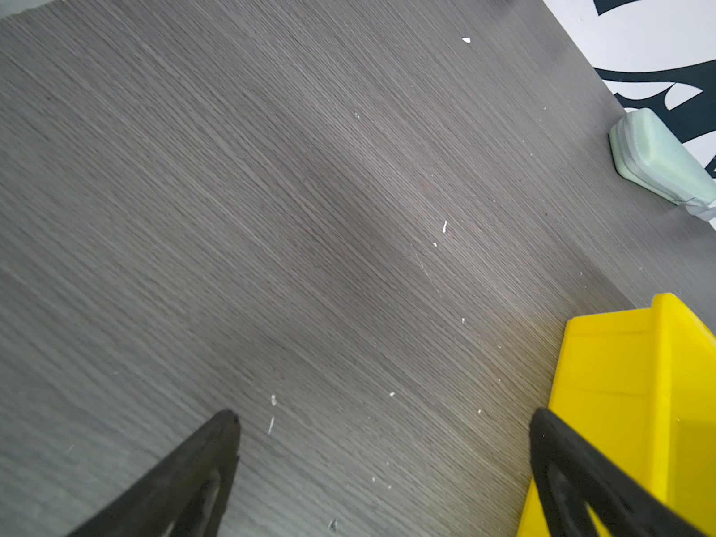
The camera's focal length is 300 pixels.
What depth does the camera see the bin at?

260 mm

